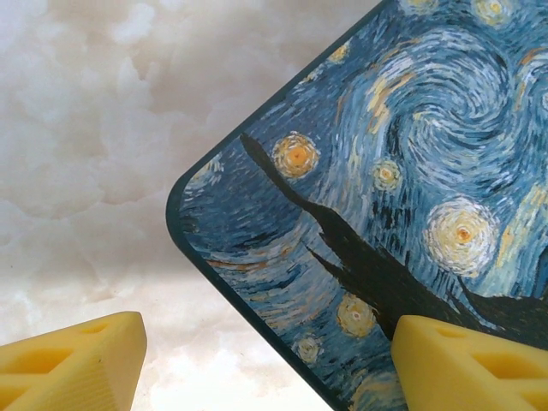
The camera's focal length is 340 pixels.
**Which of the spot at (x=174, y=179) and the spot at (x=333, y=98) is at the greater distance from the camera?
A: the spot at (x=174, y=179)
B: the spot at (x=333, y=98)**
A: the spot at (x=174, y=179)

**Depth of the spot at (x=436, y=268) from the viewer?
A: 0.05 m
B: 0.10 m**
B: 0.10 m

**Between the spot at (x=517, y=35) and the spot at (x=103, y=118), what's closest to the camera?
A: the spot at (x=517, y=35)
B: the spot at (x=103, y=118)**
A: the spot at (x=517, y=35)

